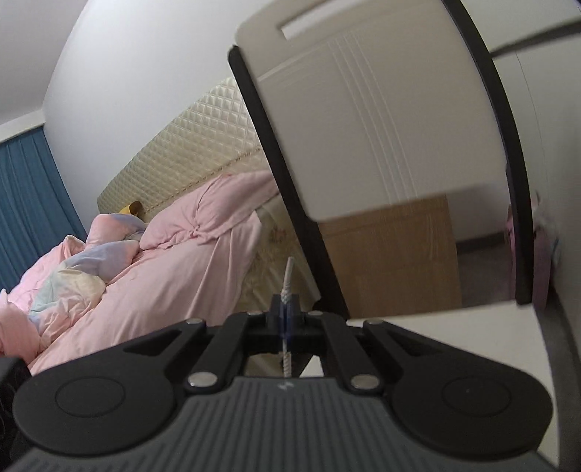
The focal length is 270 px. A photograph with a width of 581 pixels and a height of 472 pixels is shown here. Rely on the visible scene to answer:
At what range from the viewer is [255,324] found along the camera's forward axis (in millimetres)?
96

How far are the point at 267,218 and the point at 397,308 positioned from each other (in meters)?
0.502

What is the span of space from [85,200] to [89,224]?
0.283 metres

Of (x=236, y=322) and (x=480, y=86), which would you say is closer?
(x=236, y=322)

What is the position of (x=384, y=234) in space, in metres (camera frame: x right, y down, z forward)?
(0.251, -0.004, 0.705)

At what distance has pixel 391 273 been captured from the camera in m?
0.751

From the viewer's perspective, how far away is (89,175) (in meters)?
1.943

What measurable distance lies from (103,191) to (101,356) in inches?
90.78

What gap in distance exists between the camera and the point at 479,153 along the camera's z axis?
0.856 feet

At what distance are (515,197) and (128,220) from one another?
1.470 m

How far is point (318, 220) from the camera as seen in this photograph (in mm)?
412

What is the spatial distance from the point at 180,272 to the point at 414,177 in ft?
1.745

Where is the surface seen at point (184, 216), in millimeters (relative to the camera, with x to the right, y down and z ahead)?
(-338, -64, 839)

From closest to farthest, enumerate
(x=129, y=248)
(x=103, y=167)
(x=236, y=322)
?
(x=236, y=322), (x=129, y=248), (x=103, y=167)

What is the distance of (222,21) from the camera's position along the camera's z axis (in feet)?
3.126

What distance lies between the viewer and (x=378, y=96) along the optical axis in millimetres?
298

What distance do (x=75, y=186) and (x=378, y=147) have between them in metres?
2.997

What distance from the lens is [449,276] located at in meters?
0.677

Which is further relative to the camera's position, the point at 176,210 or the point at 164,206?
the point at 164,206

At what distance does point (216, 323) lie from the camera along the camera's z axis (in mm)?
604

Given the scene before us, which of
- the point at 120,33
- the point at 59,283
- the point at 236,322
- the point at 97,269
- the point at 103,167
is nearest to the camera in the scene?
the point at 236,322

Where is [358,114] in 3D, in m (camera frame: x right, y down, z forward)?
(0.086, -0.154, 0.320)
